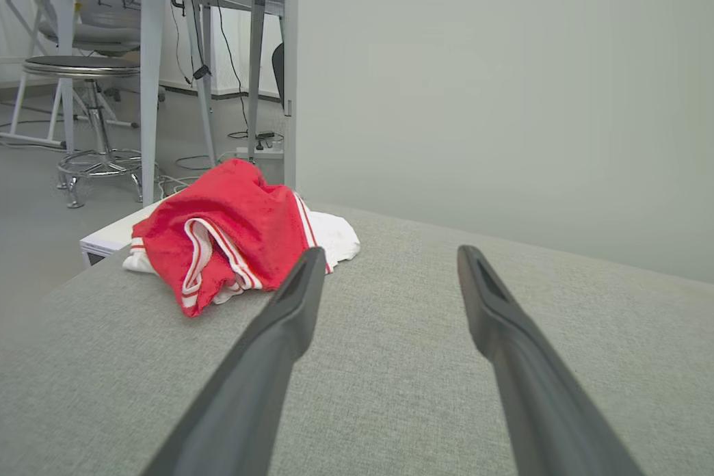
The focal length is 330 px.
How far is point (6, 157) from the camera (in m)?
1.386
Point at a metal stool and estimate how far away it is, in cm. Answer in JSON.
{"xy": [106, 161], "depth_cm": 117.0}
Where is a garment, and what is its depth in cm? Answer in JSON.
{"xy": [224, 236], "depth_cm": 29.5}
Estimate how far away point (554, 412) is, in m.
0.057
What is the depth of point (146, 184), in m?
1.043
